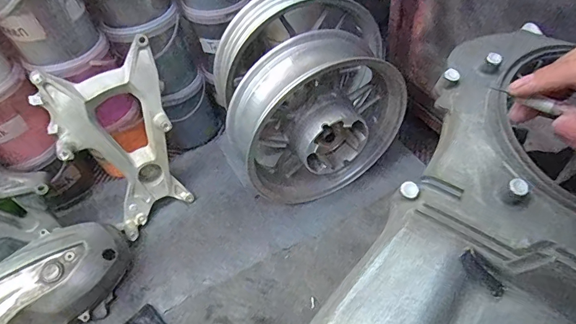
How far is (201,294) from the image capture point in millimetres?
773

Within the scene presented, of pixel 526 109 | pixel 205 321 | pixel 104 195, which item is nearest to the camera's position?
pixel 526 109

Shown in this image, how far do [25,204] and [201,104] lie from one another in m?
0.43

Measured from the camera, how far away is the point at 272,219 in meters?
0.86

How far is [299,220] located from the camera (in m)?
0.86

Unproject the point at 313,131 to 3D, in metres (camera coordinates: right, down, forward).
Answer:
(0.047, -0.056, 0.718)

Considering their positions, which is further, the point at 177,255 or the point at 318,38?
the point at 177,255

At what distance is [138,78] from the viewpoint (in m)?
0.80

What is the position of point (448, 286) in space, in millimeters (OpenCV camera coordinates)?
(90, 70, 218)

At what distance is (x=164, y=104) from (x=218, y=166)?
0.19 metres

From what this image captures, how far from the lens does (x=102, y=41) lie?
79.5 cm

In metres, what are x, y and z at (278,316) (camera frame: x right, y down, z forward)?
(-0.018, 0.288, 0.740)

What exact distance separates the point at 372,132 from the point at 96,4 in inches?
24.37

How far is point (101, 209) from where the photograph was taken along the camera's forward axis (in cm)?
94.4

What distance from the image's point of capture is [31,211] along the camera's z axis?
800mm

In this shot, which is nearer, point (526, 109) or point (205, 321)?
point (526, 109)

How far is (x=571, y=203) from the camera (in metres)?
0.23

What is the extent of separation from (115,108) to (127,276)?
372 mm

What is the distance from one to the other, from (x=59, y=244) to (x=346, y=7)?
71.6cm

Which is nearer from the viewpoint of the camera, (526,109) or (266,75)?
(526,109)

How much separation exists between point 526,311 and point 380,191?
2.246 feet

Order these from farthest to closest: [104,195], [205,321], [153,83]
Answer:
[104,195] → [153,83] → [205,321]

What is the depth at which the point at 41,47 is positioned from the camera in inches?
28.49
